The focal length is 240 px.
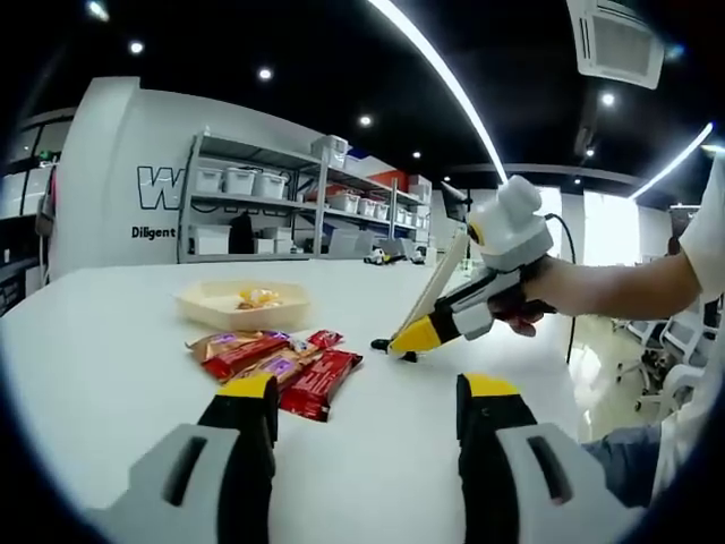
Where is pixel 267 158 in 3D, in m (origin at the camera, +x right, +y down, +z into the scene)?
(-1.146, -1.319, 2.376)

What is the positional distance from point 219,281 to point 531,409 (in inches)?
18.89

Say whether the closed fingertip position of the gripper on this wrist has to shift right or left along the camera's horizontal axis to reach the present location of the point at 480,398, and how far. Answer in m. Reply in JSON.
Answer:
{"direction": "right", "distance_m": 0.050}

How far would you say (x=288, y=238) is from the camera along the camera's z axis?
2.707 metres

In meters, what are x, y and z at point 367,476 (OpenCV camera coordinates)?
(0.000, 0.105, 0.090)

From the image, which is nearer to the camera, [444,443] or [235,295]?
[444,443]

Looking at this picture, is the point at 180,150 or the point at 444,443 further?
the point at 180,150

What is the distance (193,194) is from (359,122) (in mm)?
2876

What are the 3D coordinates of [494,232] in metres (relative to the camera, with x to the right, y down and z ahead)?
(0.114, -0.035, 0.191)

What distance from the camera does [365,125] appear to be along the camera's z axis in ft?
11.273

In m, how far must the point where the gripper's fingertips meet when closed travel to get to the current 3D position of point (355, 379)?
0.080

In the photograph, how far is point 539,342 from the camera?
0.872 ft

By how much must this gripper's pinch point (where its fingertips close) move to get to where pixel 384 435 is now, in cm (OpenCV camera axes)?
(1.3, 5.1, 0.0)

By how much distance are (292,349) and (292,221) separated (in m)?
3.054

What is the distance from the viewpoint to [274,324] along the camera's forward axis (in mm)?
273

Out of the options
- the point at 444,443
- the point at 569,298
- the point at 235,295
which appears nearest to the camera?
the point at 444,443

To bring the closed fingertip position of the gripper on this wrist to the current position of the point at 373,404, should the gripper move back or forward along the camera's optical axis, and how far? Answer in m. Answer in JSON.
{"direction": "forward", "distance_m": 0.034}

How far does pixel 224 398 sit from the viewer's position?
8.0cm

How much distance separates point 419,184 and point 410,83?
7.660 feet

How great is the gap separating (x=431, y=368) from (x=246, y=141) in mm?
2511

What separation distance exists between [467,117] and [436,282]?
3165 mm

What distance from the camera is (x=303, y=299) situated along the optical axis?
372mm

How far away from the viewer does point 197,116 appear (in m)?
1.769

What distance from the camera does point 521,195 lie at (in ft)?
0.557

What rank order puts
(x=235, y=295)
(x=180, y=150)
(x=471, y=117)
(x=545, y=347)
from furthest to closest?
1. (x=471, y=117)
2. (x=180, y=150)
3. (x=235, y=295)
4. (x=545, y=347)

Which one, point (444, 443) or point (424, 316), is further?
point (424, 316)

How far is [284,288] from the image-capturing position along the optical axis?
0.410 meters
